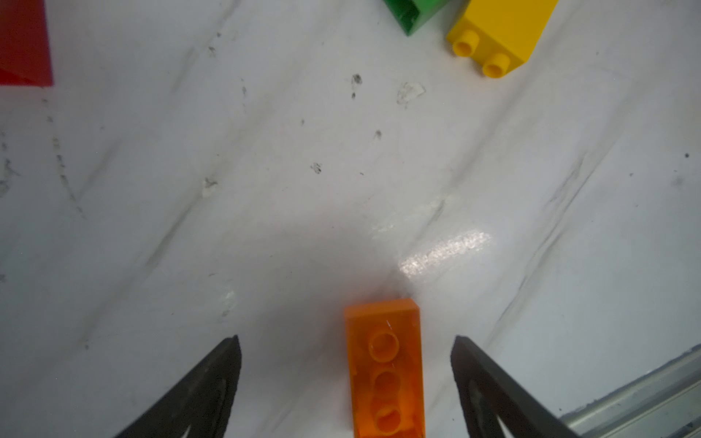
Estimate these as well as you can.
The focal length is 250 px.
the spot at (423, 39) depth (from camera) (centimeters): 10.7
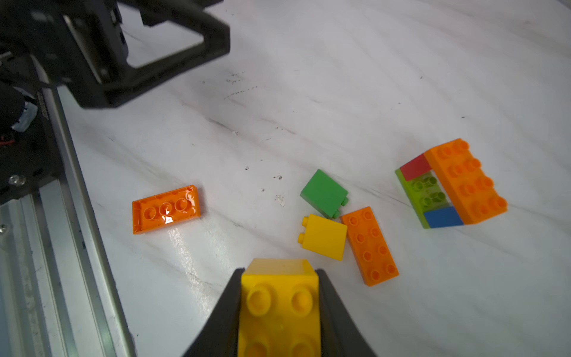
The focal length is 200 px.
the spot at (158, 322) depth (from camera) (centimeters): 18.6
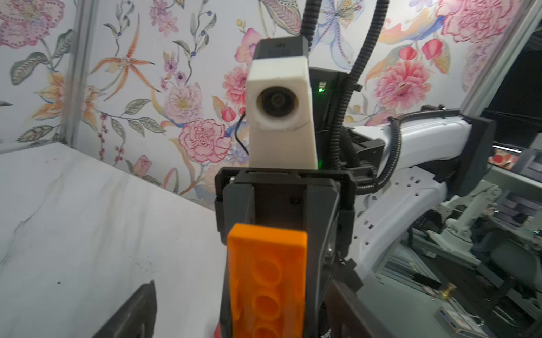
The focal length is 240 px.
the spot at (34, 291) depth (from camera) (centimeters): 28.5
